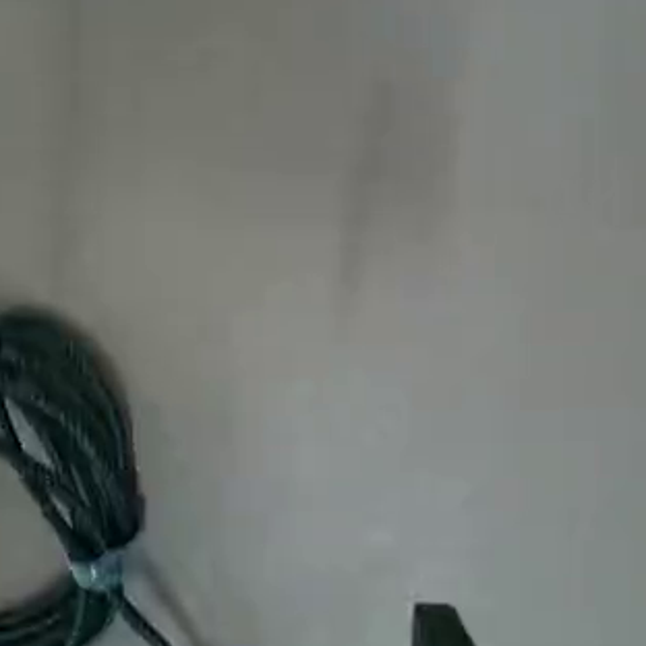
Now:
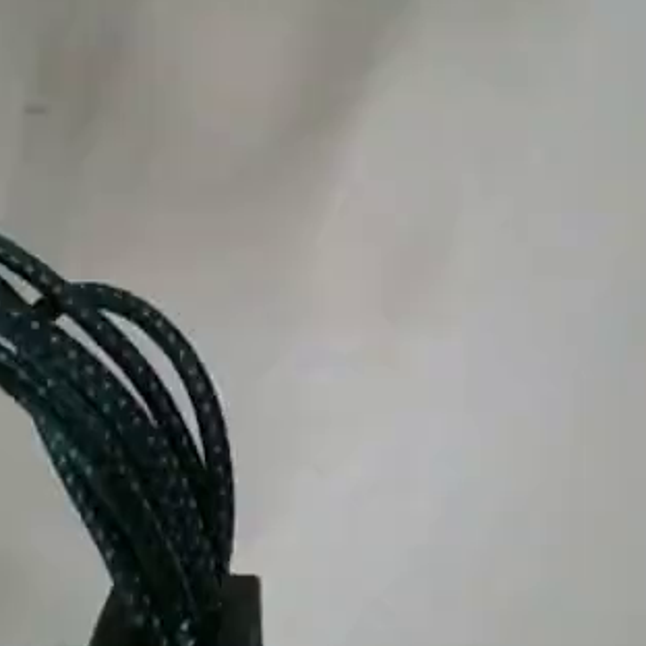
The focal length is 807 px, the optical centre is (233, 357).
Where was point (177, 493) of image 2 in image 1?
moved
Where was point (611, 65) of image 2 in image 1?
[369, 340]
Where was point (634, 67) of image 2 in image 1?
[394, 336]
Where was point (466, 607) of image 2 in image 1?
out of view
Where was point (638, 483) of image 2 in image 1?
out of view
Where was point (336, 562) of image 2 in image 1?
out of view
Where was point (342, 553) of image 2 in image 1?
out of view
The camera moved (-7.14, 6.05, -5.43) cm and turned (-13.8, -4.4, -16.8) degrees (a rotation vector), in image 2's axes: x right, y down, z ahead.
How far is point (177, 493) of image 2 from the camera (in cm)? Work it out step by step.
In image 1: it moved, so can't triangulate
Depth by eye ≈ 14.4 cm
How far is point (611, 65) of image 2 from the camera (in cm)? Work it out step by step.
In image 1: (369, 340)
Lens distortion: small
Without the rotation = (369, 340) rotated by (13.8, 4.4, 16.8) degrees = (466, 194)
Shift in x = 466 - 611 = -145 px
Pixels from centre = 466 - 233 = 233 px
Depth = (focal length * move right - pixels from centre * move ahead) / shift = (807 * (-7.14) - 233 * (-5.43)) / (-145) = (-5761.98 - (-1265.19)) / (-145) = -4496.79 / (-145) = 31.0 cm
